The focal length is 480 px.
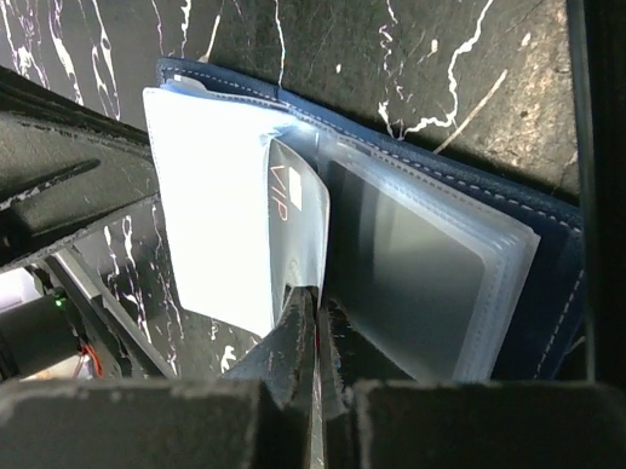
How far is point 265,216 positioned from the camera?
0.561ft

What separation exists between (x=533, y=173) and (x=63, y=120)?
0.513ft

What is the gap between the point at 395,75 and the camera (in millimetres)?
114

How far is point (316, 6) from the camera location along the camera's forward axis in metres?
0.125

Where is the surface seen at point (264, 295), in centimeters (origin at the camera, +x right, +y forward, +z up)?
(-1.9, 18.8, -2.4)

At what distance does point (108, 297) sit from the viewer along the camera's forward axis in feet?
1.244

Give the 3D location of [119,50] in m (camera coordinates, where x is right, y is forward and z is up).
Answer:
(-0.088, 0.218, 0.084)

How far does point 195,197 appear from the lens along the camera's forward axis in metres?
0.185

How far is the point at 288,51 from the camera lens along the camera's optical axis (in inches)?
5.45

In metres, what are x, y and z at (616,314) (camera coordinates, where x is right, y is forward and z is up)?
(0.058, 0.088, -0.015)

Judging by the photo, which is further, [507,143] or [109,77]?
[109,77]

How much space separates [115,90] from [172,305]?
0.121m

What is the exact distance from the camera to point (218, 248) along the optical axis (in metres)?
0.191

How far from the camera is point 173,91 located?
0.168m

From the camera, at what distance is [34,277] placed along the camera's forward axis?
47.9cm

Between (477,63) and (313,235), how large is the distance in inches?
2.76

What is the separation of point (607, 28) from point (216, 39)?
0.121 meters

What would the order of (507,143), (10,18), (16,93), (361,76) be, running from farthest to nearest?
(10,18) > (16,93) > (361,76) > (507,143)

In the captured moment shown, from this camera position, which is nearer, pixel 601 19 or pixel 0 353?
pixel 601 19

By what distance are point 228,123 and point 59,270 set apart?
0.368 m

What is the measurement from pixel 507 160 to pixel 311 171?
0.058 metres

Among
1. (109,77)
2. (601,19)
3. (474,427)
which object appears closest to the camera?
(474,427)

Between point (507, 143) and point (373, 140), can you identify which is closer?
point (507, 143)
